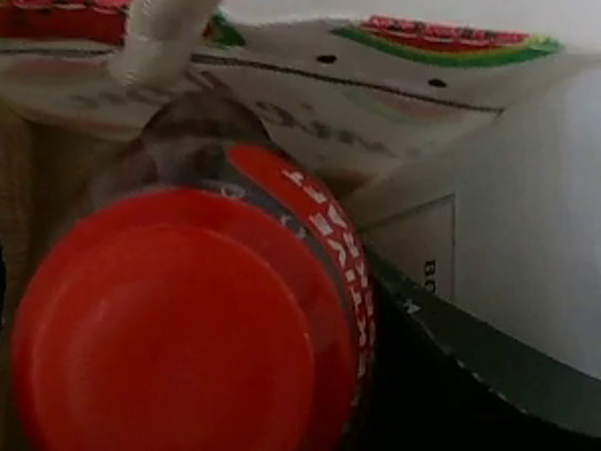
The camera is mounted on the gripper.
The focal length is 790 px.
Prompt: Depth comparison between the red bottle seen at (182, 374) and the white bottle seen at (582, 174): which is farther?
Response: The white bottle

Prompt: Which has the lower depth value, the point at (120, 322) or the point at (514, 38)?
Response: The point at (120, 322)

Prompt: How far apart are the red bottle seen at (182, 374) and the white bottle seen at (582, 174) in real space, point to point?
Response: Approximately 5.9 centimeters

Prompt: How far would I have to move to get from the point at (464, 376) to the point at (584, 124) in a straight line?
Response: Approximately 4.1 centimeters

